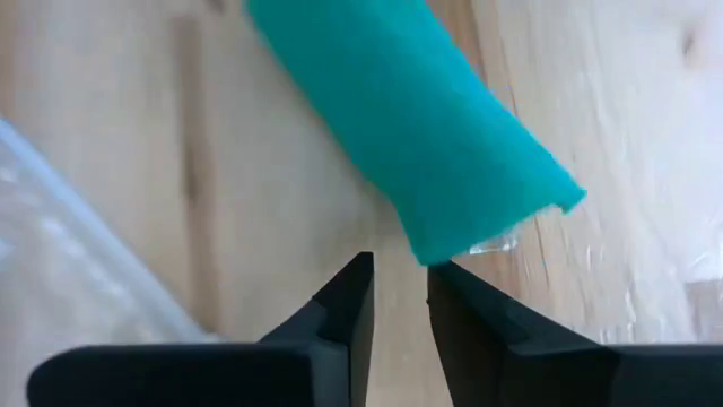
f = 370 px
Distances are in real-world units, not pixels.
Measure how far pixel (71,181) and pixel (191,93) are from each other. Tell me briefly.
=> Between pixel (71,181) and pixel (191,93), the distance is 5.2 centimetres.
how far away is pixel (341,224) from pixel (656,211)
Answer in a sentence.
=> The direct distance between pixel (656,211) and pixel (341,224) works out to 11.3 centimetres.
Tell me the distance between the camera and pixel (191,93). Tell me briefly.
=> The picture puts pixel (191,93) at a depth of 13.4 centimetres.
